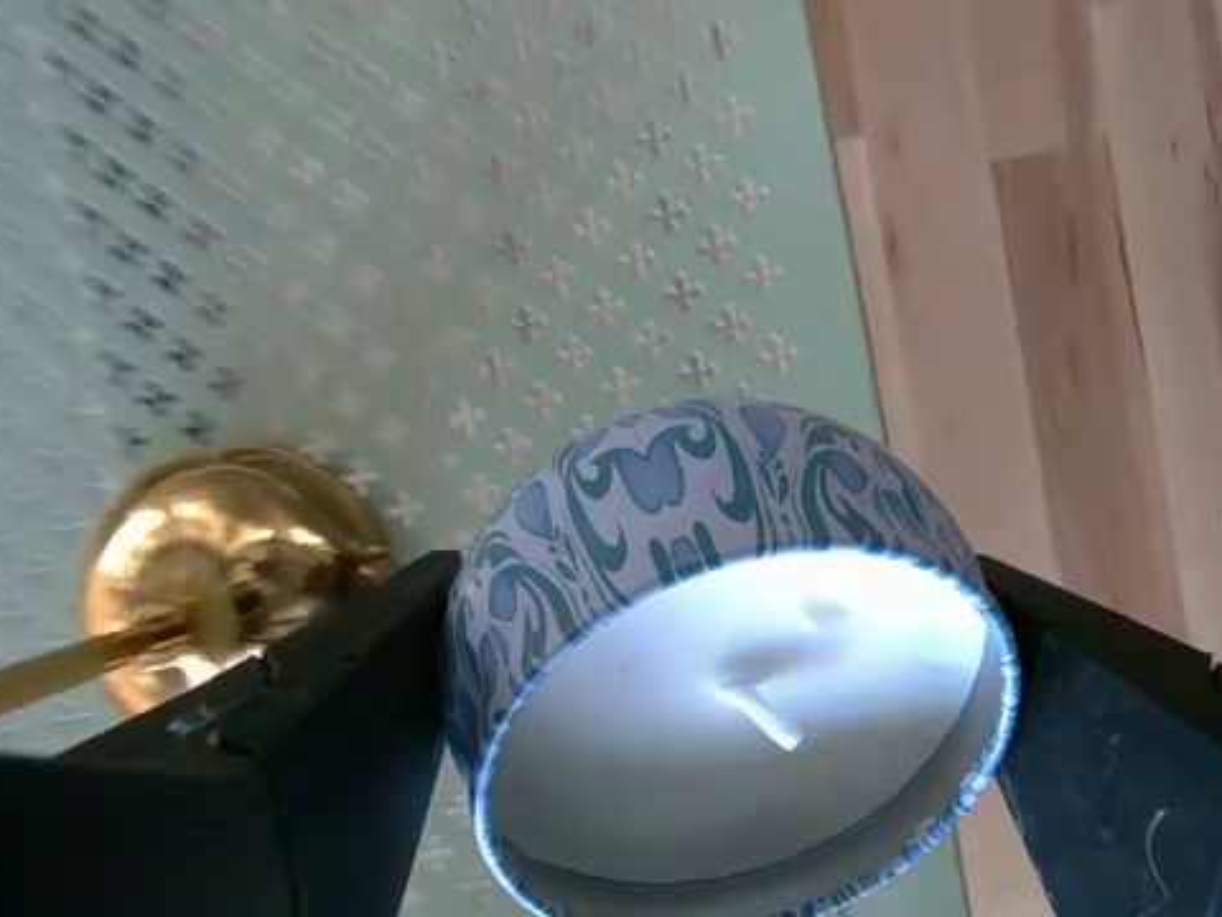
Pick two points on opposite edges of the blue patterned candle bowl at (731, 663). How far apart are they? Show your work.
Real span ≈ 5.9 cm
Edge pixels: (446, 658), (1014, 658)
Span in the image = 1014 − 446 = 568 px
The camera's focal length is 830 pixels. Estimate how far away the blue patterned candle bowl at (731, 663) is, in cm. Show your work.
Distance from the camera = focal length × real span / span in the image = 830 × 5.9 / 568 = 8.6 cm
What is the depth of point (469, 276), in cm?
16.9
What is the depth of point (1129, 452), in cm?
30.6
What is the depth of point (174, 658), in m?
0.160
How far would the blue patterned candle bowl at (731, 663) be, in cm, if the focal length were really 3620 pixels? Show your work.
Distance from the camera = focal length × real span / span in the image = 3620 × 5.9 / 568 = 37.6 cm
